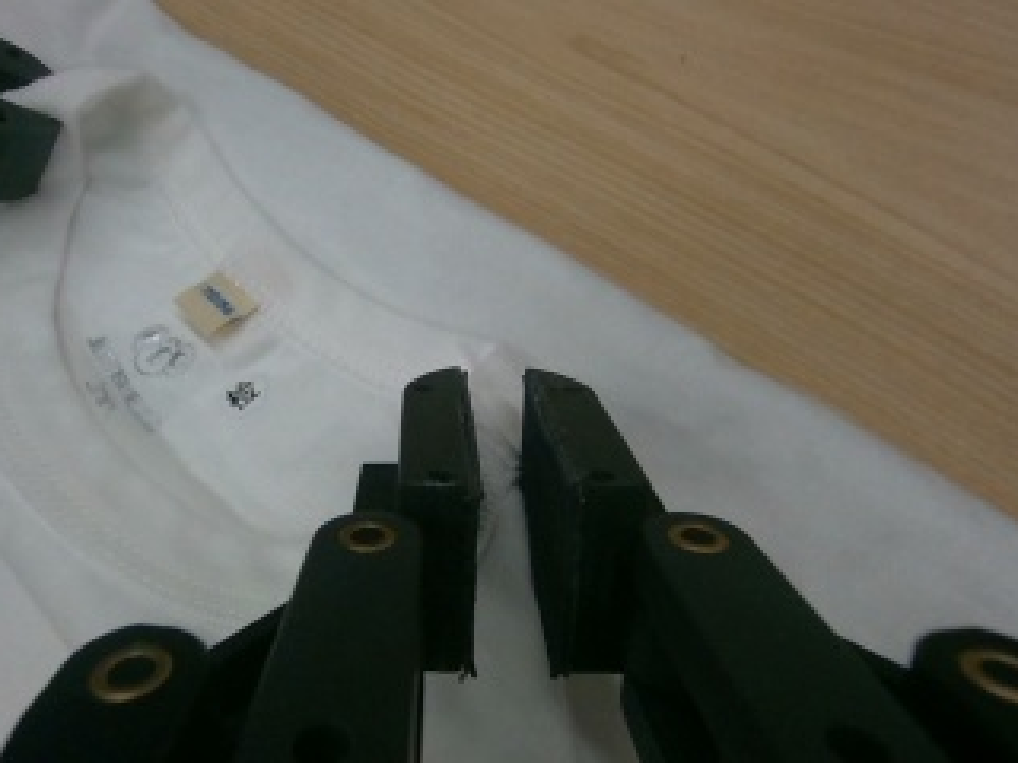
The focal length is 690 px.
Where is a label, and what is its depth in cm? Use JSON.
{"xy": [214, 303], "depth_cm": 13.6}
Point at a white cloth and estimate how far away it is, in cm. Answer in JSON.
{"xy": [147, 500], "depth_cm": 10.4}
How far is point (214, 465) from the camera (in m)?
0.111
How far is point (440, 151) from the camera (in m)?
0.172
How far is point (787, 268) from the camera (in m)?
0.150
